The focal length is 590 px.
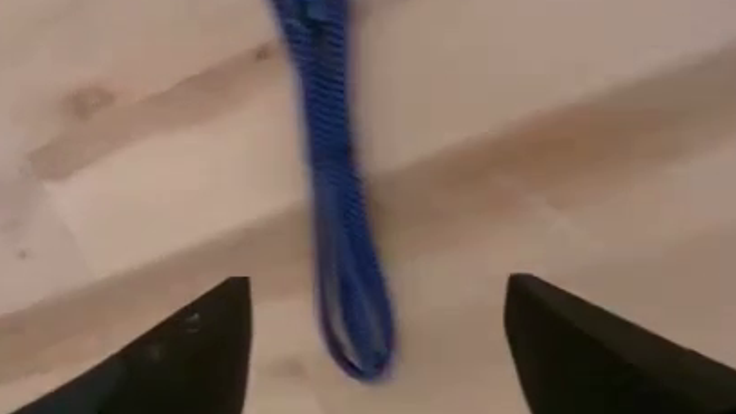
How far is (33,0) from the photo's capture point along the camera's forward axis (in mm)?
164

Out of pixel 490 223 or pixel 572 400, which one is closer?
pixel 572 400

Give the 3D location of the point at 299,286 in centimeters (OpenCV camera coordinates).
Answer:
(-2.2, 2.5, 18.4)

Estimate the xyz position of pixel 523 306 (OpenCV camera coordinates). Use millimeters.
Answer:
(25, 16, 96)

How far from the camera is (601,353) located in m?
0.075

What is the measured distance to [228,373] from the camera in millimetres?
87

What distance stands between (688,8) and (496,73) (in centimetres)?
4.7

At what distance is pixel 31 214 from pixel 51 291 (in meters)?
0.029

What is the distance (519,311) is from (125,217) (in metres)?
0.134

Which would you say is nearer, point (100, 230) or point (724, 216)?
point (724, 216)

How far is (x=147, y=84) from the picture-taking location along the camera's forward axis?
0.168 m

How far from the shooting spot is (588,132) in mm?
161

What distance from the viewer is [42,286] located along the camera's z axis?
0.195 meters

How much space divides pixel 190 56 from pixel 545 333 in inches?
4.89

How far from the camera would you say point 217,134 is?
6.73 inches

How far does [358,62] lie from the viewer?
0.527 feet

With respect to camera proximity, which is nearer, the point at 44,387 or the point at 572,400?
the point at 572,400
